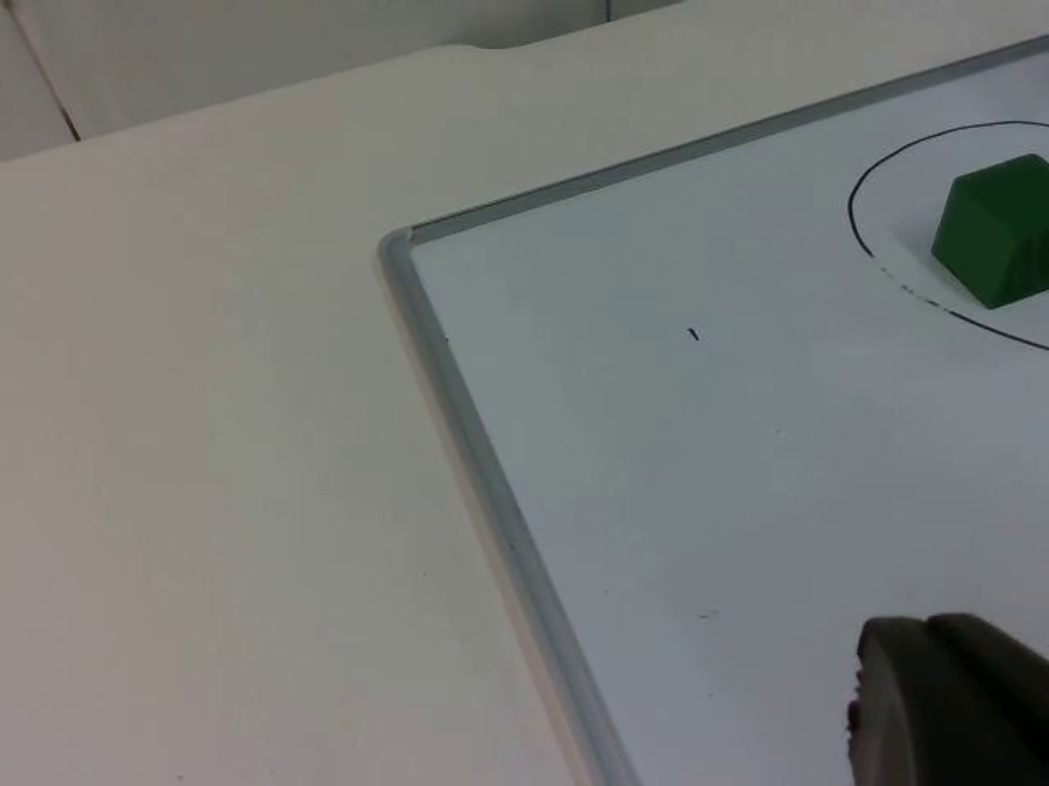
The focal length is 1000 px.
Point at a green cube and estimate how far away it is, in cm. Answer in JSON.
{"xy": [992, 238], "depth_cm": 49.1}
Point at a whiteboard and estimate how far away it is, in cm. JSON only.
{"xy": [751, 434], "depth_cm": 47.7}
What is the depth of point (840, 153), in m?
0.610
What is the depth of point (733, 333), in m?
0.522
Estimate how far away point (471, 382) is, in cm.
51.7
